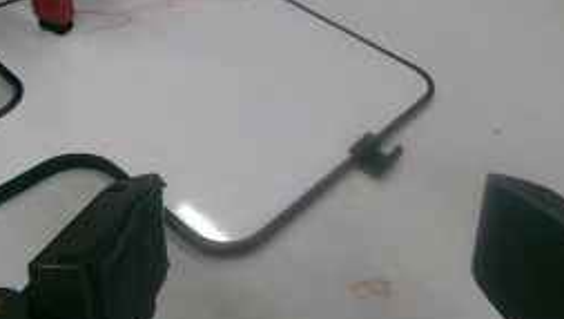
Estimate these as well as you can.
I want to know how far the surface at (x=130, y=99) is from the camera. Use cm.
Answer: 22.1 cm
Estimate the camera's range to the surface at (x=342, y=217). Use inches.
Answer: 7.5 in
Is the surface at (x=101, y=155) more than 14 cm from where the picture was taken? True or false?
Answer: true
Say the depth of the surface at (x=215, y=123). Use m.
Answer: 0.216 m
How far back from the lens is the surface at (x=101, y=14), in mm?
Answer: 267 mm
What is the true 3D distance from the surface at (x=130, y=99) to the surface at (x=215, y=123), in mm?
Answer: 41 mm
